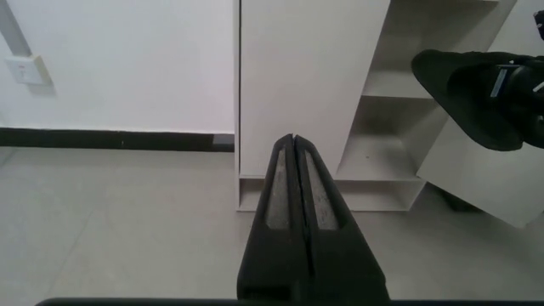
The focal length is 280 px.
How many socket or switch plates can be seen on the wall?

Just one

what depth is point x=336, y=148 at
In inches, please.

The depth is 21.7 in.

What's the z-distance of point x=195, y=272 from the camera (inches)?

Point x=195, y=272 sits about 21.3 in away.

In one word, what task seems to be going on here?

Tidying

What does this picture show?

A dark gripper points toward a white cabinet with an open door and shelves, with a dark slipper-like item at the right and a pale floor below.

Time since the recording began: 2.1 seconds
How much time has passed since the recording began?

2.1 seconds have passed since the recording began.

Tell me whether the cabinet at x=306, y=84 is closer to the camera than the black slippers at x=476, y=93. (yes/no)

no

